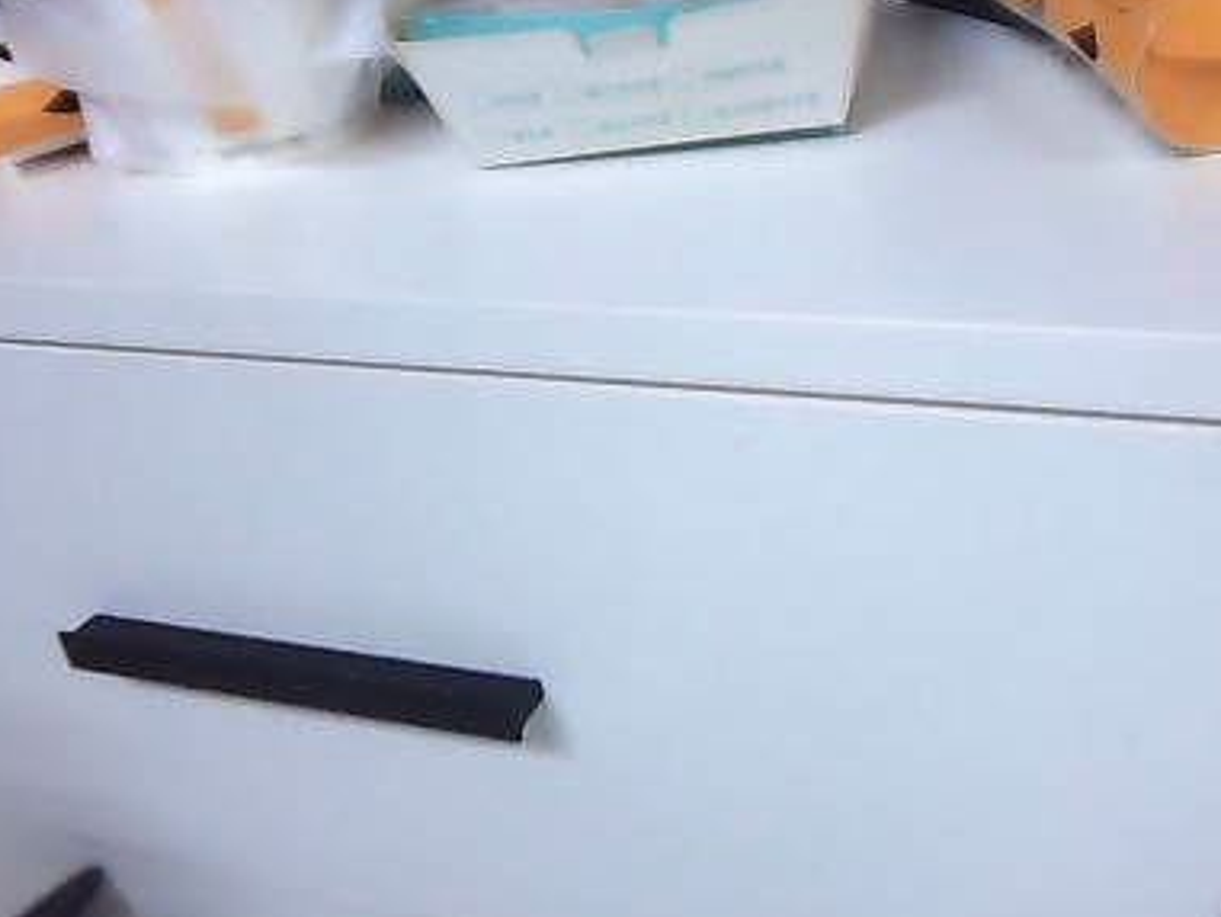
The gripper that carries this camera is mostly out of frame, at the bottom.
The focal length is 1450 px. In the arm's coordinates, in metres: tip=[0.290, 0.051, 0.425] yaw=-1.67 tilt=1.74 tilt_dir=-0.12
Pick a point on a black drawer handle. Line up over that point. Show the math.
Black drawer handle: at (382, 687)
Spot straight below the gripper: below the image
Gap right in the image ≈ -0.123 m
Gap up in the image ≈ 0.241 m
Image right, in the arm's axes = (cos(yaw), sin(yaw)) = (cos(-1.67), sin(-1.67)) = (-0.099, -0.995)
Image up, in the arm's axes = (-sin(yaw), cos(yaw)) = (0.995, -0.099)
Move = gap right * image right + gap up * image up = -0.123 * (-0.099, -0.995) + 0.241 * (0.995, -0.099) = (0.252, 0.099) m
New position = tip + move = (0.290, 0.051) + (0.252, 0.099) = (0.542, 0.150) m
Distance to move = sqrt(0.252^2 + 0.099^2) = 0.271 m
Lined up before the move (within 0.02 m)? 0.271 >= 0.02, so no
